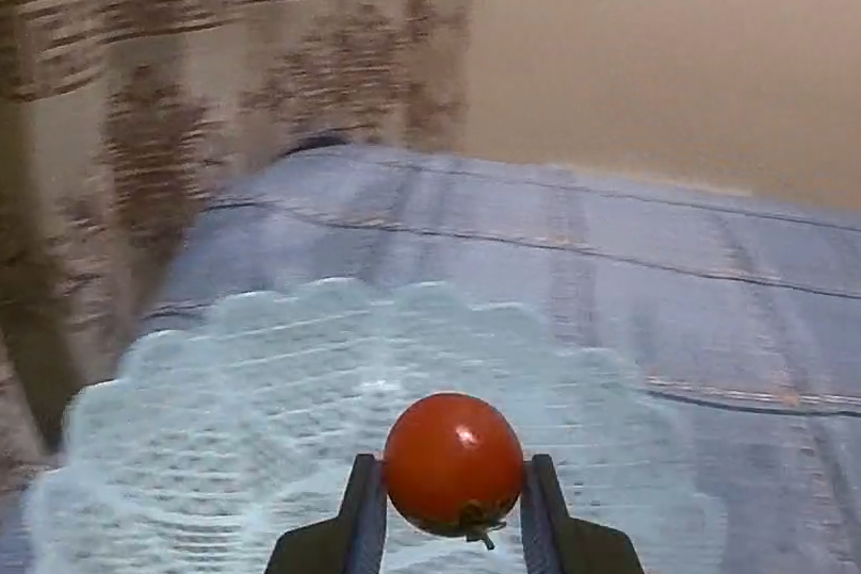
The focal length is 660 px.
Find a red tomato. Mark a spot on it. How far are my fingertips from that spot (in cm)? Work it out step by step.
Where the fingertips would meet: pixel (447, 484), depth ≈ 13.1 cm
Red tomato: pixel (453, 462), depth ≈ 11.3 cm
Forward = object depth - fingertip depth = 11.3 - 13.1 = -1.8 cm
Right of the fingertips ≈ 0.1 cm
Down from the fingertips ≈ -0.9 cm
Distance = sqrt(forward^2 + right^2 + down^2) = sqrt((-1.8)^2 + 0.1^2 + (-0.9)^2) = 2.0 cm
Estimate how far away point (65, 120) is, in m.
0.261
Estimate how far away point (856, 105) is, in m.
1.024
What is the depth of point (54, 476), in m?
0.180
